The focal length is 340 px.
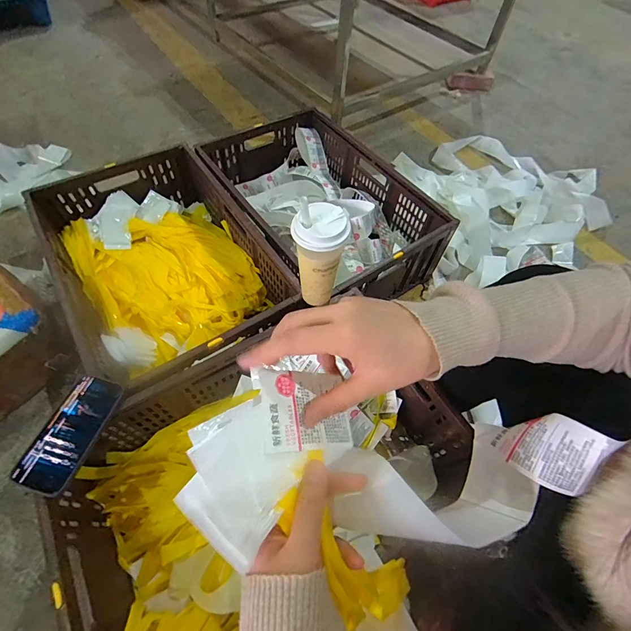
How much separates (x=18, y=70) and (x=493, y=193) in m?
2.014

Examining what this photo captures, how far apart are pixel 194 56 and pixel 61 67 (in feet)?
1.927

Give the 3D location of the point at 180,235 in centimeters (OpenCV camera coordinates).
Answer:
(-35.9, -21.2, 90.3)

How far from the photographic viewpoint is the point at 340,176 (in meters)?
1.072

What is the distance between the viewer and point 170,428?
2.182 ft

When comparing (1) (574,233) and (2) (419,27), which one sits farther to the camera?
(2) (419,27)

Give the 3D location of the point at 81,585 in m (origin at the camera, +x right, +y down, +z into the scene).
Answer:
(-0.307, 0.353, 0.446)

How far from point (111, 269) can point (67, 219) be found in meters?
0.198

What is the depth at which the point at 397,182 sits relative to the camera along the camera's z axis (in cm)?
87.8

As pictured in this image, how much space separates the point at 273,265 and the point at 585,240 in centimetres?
104.1

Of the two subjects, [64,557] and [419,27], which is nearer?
[64,557]

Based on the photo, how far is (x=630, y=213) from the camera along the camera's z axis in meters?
1.157

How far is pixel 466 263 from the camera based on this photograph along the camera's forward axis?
39.89 inches

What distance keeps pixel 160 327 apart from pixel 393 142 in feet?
3.856

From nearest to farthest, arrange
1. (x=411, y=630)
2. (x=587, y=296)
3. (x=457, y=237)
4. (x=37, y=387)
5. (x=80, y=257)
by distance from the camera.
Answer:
(x=587, y=296), (x=411, y=630), (x=37, y=387), (x=80, y=257), (x=457, y=237)

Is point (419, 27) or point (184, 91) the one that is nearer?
point (184, 91)

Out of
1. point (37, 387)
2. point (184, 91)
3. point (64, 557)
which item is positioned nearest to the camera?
point (64, 557)

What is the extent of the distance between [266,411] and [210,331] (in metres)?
0.604

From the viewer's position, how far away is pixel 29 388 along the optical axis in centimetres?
71.8

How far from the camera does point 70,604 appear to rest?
1.374ft

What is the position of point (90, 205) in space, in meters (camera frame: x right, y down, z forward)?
(-0.581, -0.284, 0.880)

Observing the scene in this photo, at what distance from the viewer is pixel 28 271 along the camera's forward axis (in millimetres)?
918

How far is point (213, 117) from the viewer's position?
1.366 meters
